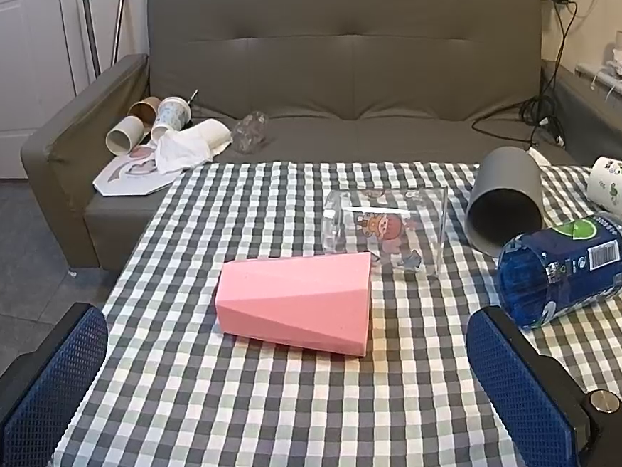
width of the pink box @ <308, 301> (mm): 56
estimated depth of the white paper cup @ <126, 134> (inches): 41
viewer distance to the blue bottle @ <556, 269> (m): 0.25
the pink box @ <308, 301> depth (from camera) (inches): 10
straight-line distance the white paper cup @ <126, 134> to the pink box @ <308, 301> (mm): 905
